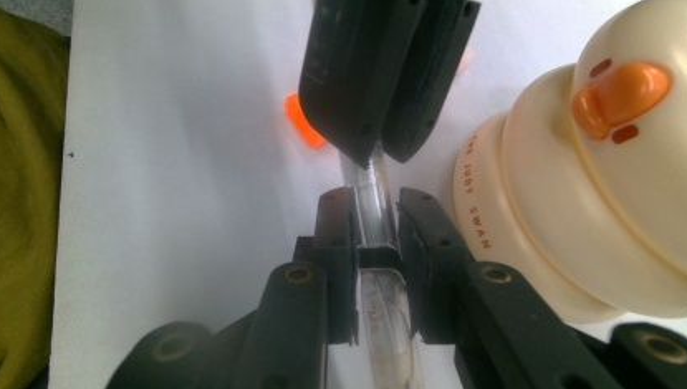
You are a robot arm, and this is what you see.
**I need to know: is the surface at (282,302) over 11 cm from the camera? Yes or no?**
No.

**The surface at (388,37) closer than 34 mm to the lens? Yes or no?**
No.

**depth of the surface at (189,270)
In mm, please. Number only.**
121

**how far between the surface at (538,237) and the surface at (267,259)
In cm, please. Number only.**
10

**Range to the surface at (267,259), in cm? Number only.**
13

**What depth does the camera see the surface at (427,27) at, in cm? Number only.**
8

